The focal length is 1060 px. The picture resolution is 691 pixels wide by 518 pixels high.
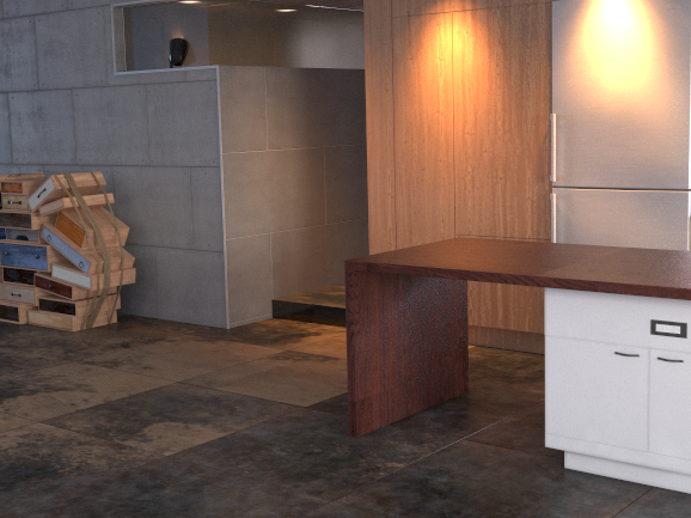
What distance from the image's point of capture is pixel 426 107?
7835mm

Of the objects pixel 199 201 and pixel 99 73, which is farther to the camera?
pixel 99 73

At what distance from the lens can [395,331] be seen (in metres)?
5.94

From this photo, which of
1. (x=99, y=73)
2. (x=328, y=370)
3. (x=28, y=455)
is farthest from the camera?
(x=99, y=73)

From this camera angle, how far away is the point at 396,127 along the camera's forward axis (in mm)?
8023

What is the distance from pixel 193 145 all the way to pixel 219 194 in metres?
0.49

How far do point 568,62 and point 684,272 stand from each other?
2514 mm

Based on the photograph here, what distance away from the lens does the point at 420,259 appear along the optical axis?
560cm

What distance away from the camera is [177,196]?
8904 mm

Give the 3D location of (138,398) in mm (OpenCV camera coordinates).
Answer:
(-1297, 874, 6611)

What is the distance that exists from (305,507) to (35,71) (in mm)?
6534

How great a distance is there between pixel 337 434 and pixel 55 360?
2854 mm

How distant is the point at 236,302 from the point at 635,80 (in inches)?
147

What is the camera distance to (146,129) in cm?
904

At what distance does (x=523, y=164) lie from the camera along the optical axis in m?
7.40

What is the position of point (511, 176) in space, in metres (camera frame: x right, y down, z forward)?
(1.17, -0.58, 7.47)

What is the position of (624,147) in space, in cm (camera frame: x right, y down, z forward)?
(180, -72, 686)

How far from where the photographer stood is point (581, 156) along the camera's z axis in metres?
7.05

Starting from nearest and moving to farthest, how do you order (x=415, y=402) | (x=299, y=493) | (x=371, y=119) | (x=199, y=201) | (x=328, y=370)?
(x=299, y=493), (x=415, y=402), (x=328, y=370), (x=371, y=119), (x=199, y=201)

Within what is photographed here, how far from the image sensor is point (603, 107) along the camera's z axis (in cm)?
691

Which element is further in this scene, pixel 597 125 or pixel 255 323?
pixel 255 323

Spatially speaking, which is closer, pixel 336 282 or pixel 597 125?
pixel 597 125

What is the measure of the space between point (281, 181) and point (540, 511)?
16.5 feet
